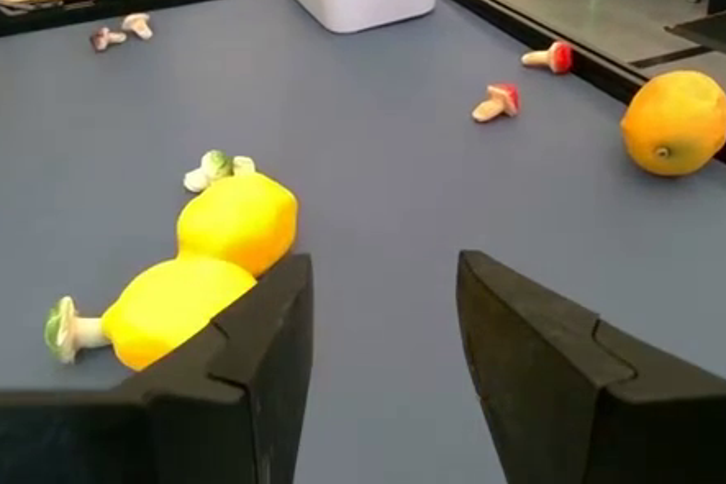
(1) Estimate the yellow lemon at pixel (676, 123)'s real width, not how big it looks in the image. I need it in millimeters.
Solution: 61 millimeters
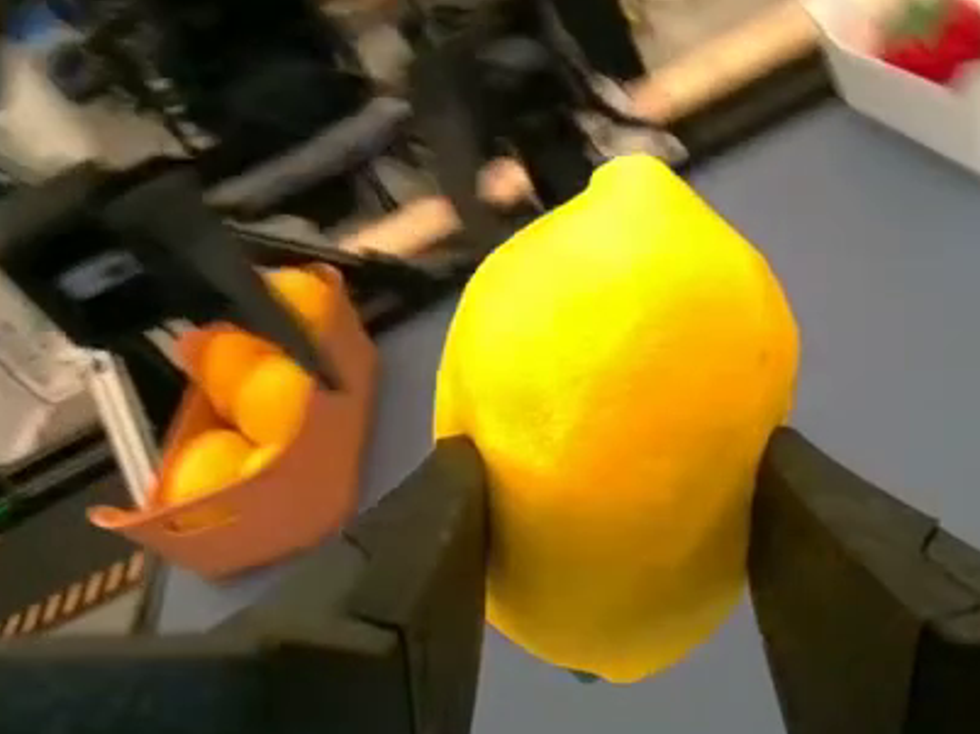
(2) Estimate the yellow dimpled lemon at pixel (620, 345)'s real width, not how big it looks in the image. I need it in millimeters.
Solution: 42 millimeters
